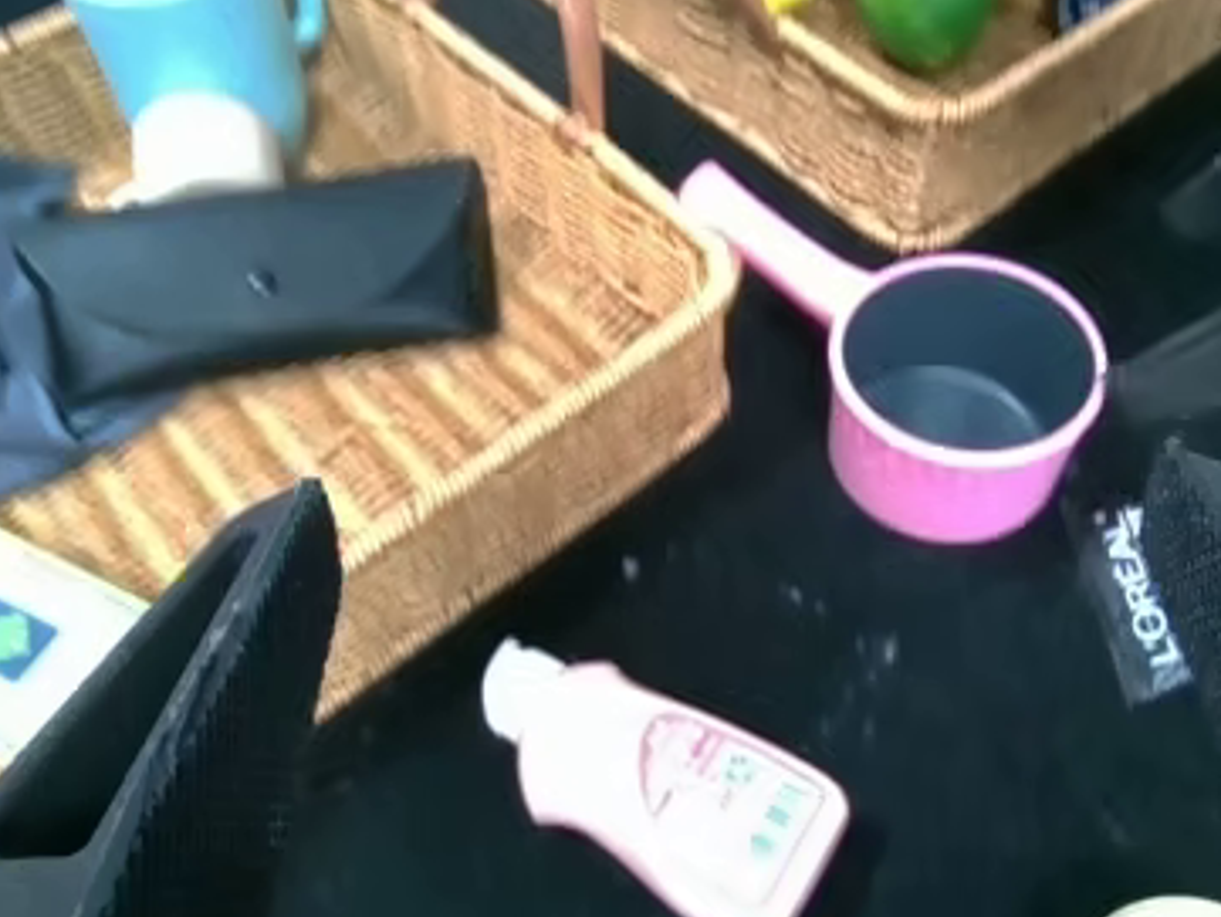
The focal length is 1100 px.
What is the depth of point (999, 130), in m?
0.418
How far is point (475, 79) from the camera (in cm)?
42.3
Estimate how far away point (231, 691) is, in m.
0.093
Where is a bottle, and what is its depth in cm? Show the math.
Pixel: (674, 793)
Edges: (480, 691), (818, 884)
Apparent size = √((818 − 480)² + (884 − 691)²) = 389 px
Actual size ≈ 11.4 cm
Distance = focal length × actual size ÷ apparent size = 1100 × 11.4 ÷ 389 = 32.2 cm
